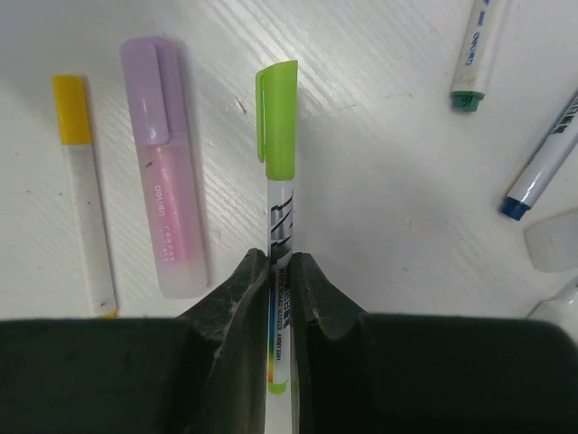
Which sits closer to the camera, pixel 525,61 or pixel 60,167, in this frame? Pixel 525,61 is closer.
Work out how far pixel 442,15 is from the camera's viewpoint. It's roughly 0.145 meters from the lens.
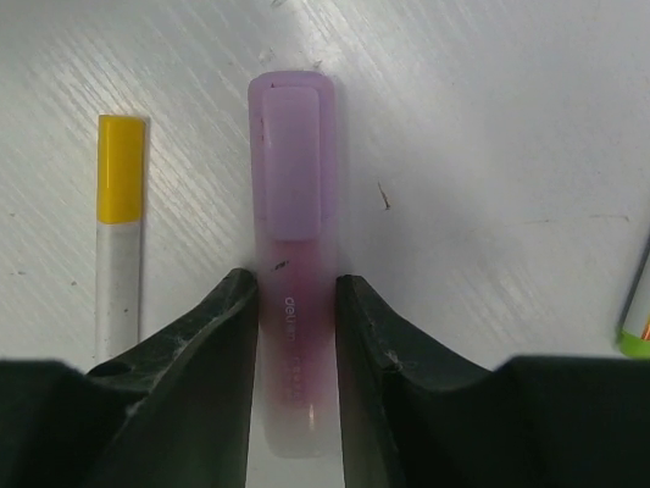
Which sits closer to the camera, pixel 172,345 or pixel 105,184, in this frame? Pixel 172,345 is closer.
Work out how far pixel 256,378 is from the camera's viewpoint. It's roughly 0.159 meters from the lens.
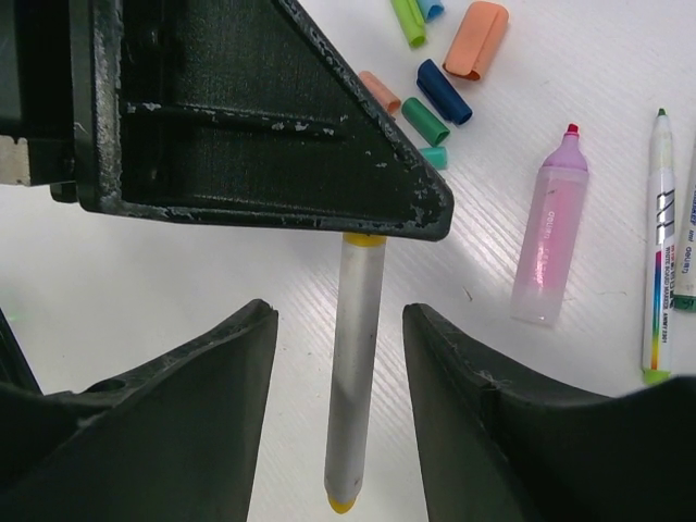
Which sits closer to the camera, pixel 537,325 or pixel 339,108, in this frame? Pixel 339,108 is closer.
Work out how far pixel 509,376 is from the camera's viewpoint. It's roughly 0.081 meters from the lens.
